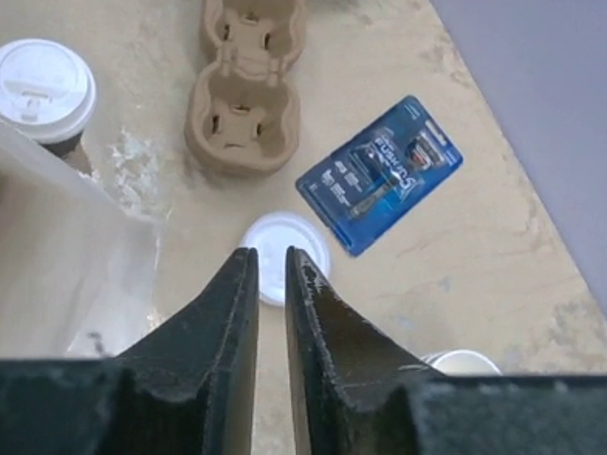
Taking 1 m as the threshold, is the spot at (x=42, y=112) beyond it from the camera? No
